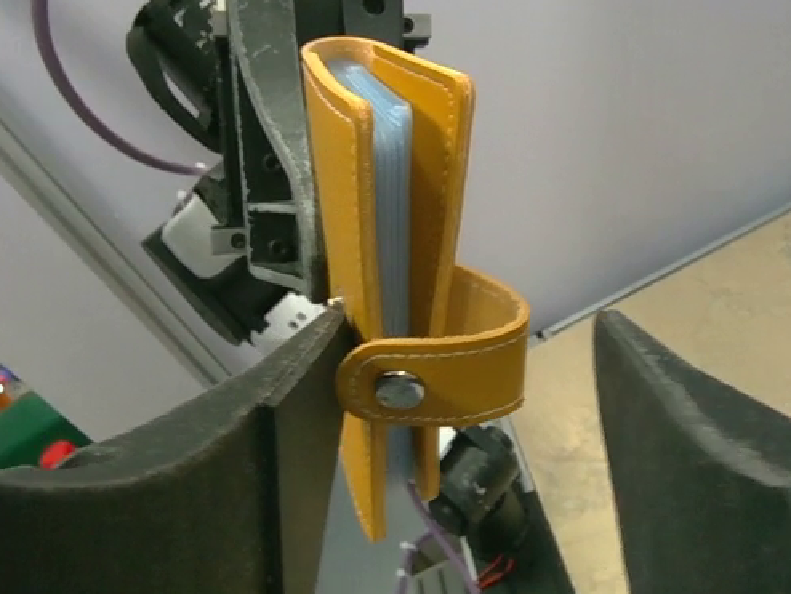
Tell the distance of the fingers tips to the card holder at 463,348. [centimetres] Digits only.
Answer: 1.6
